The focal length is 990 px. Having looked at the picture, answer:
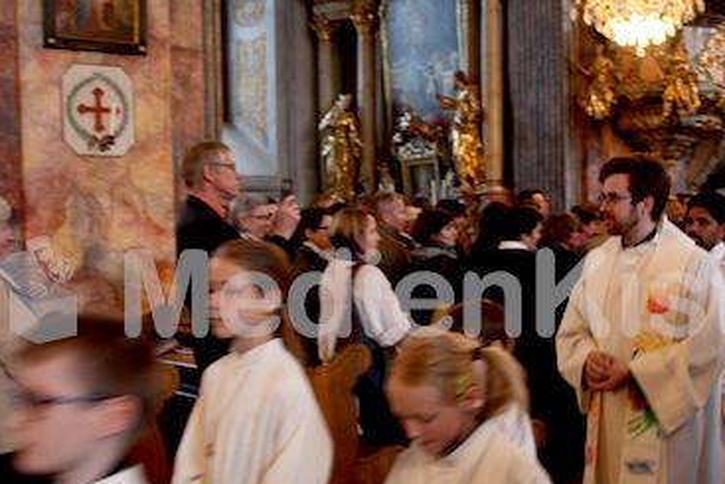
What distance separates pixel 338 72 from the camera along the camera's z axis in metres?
16.9

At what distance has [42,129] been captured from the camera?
6.66m

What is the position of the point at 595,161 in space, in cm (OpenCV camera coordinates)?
(312, -108, 1318)

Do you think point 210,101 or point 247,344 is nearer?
point 247,344

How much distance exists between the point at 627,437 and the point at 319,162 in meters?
13.3

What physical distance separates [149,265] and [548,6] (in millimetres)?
7902

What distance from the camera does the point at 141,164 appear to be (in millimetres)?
6975

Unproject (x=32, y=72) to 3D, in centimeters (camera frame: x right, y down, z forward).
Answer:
(-216, -111, 662)

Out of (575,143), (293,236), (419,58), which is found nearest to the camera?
(293,236)

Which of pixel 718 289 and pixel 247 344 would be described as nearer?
pixel 247 344

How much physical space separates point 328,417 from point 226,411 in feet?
6.83

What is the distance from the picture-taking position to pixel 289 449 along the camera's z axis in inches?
98.4

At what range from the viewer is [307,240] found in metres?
6.37

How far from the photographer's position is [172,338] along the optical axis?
5186mm

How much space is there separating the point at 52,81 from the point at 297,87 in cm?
1028

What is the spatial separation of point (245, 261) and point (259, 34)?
14.6 meters

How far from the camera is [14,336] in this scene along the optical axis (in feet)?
13.2

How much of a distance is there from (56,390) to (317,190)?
599 inches

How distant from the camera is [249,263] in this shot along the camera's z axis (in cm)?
264

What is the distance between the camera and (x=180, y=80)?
23.8 feet

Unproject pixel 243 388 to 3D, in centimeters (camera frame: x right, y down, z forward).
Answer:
(-31, 39, 261)

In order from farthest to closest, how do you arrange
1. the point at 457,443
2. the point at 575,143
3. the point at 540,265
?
1. the point at 575,143
2. the point at 540,265
3. the point at 457,443
